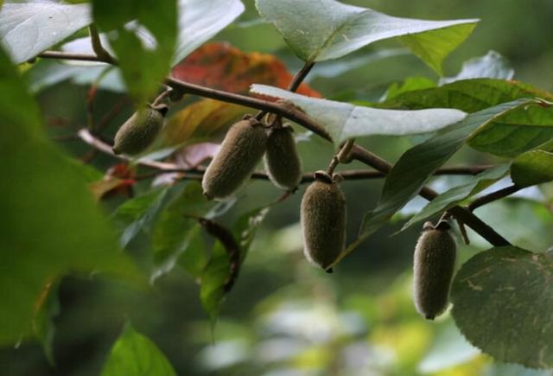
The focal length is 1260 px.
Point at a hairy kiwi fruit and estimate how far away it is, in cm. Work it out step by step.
Position in the image: (433, 269)
Edges: (429, 319), (440, 222)
Span in the image = √((440 - 429)² + (319 - 222)²) = 98 px
Real span ≈ 4.4 cm
Distance from the camera = focal length × real span / span in the image = 1260 × 4.4 / 98 = 56.6 cm
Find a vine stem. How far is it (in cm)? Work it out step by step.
Position in the image: (308, 124)
Edges: (48, 51), (508, 245)
Span in the image = √((508 - 48)² + (245 - 51)²) = 499 px
Real span ≈ 22.2 cm
Distance from the camera = focal length × real span / span in the image = 1260 × 22.2 / 499 = 56.1 cm
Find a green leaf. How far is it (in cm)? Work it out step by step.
Position in the image: (365, 117)
Edges: (252, 91), (461, 118)
Span in the image = √((461 - 252)² + (118 - 91)²) = 211 px
Real span ≈ 8.1 cm
Distance from the camera = focal length × real span / span in the image = 1260 × 8.1 / 211 = 48.4 cm
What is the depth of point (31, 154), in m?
0.355
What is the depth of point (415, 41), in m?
0.653
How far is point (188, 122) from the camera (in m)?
0.717
